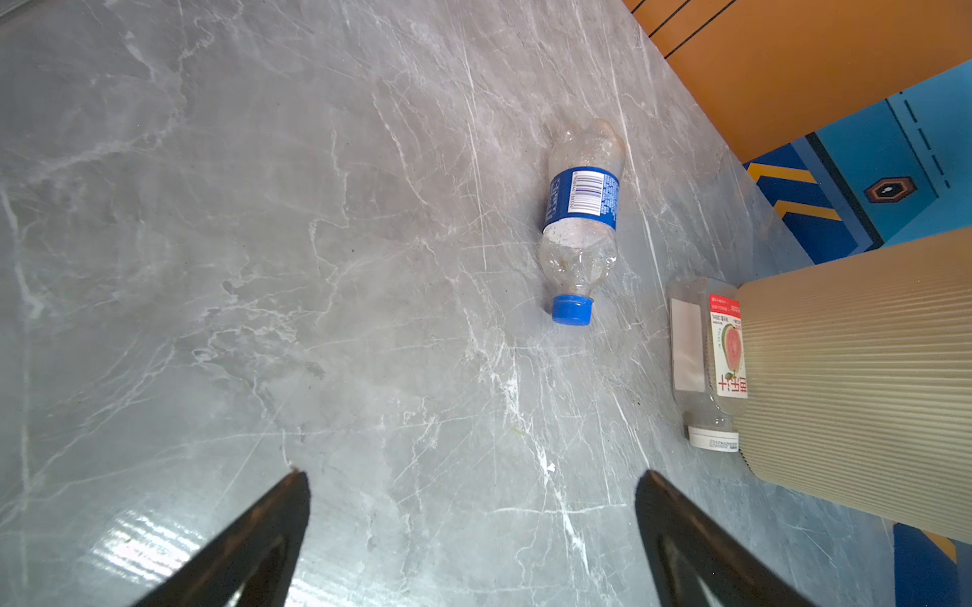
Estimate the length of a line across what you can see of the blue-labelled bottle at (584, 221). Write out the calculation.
Real size ≈ 5.3 cm
Endpoints: (545, 218), (615, 224)
Apparent size = √((615 − 545)² + (224 − 218)²) = 70 px
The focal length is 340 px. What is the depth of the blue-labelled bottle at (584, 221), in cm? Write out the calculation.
Depth = focal length × real size / apparent size = 340 × 5.3 / 70 = 25.7 cm
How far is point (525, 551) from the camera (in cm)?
25.2
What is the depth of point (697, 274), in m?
0.413
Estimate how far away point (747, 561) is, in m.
0.067
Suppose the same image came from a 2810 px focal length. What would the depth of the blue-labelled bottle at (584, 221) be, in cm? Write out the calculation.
Depth = focal length × real size / apparent size = 2810 × 5.3 / 70 = 212.8 cm
